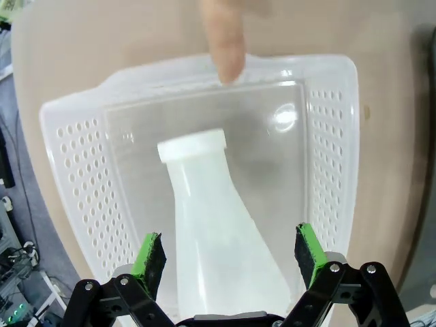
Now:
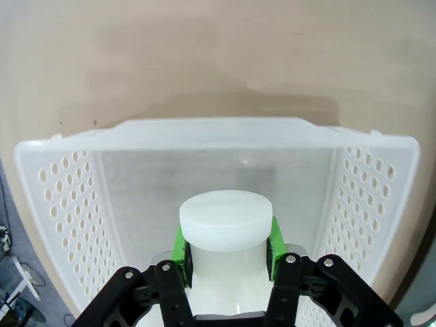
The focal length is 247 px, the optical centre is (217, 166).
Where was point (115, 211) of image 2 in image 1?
[122, 175]
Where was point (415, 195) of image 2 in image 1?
[402, 142]
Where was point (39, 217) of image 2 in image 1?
[55, 164]
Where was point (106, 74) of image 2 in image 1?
[109, 62]
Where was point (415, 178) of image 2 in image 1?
[397, 124]
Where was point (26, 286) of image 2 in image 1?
[55, 299]
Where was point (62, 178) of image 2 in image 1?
[76, 139]
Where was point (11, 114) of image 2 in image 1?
[34, 105]
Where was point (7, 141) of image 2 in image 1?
[32, 128]
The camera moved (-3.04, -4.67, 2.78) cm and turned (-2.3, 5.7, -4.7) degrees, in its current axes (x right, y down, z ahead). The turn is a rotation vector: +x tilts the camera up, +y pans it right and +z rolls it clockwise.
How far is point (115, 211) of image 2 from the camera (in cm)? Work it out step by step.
Same point in image 1: (122, 175)
Lens distortion: too large to triangulate
Depth by eye ≈ 19.4 cm
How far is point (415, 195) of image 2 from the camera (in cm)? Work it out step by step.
Same point in image 1: (402, 142)
Lens distortion: too large to triangulate
Depth by eye ≈ 19.0 cm
